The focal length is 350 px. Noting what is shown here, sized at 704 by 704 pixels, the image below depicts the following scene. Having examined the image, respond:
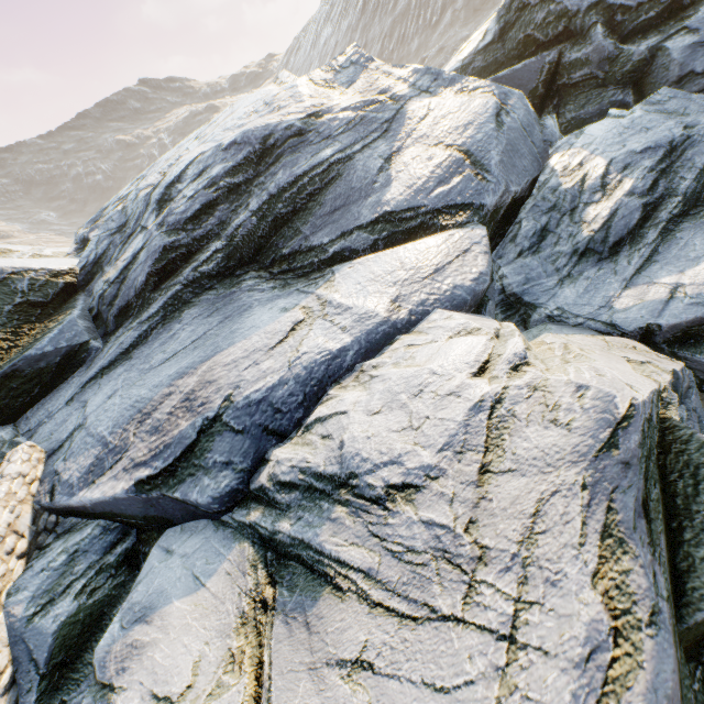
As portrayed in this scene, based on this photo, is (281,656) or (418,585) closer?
(418,585)

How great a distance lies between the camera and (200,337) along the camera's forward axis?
7.84 m

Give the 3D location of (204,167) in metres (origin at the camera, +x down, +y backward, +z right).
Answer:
(-5.45, -10.41, -4.38)

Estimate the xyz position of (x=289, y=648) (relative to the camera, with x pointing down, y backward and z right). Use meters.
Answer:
(2.79, -3.32, -0.59)

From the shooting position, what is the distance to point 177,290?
8.94 meters

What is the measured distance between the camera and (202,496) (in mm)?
4977

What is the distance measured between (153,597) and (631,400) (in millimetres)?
6034

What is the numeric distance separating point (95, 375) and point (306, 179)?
7285 mm

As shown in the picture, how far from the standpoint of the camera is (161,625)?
4.28 m

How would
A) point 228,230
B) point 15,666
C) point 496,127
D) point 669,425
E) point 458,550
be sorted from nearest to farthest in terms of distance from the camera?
point 458,550 → point 669,425 → point 15,666 → point 496,127 → point 228,230

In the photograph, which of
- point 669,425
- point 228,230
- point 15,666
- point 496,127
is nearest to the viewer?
point 669,425

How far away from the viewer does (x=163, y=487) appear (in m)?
5.32

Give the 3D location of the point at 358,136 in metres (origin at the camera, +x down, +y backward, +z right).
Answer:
(-5.96, -9.75, 0.17)

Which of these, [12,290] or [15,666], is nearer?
[15,666]

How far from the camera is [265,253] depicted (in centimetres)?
925

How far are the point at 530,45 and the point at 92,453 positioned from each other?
58.3ft

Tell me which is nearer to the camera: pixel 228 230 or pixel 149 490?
pixel 149 490

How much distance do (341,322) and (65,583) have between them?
6.19 m

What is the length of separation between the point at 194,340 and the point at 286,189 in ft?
15.2

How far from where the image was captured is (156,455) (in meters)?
5.49

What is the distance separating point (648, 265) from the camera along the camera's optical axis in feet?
21.1

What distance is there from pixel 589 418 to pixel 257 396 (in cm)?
451

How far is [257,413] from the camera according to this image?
5641mm
